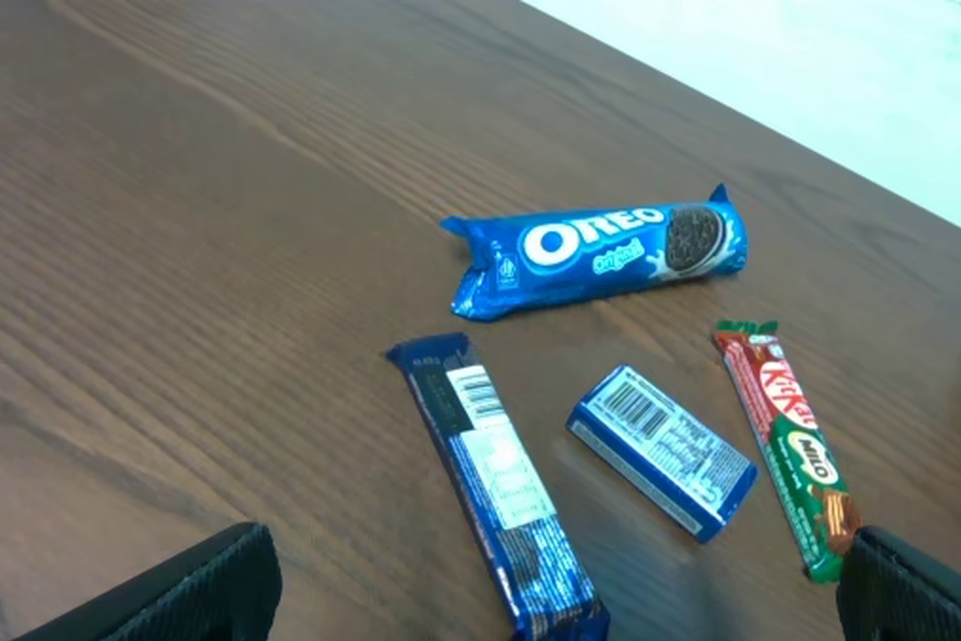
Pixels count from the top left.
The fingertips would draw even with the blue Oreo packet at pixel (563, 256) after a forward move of 22 centimeters.
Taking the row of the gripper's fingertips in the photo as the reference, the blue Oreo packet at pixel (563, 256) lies above it.
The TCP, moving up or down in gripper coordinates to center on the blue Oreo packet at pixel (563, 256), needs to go 2 centimeters down.
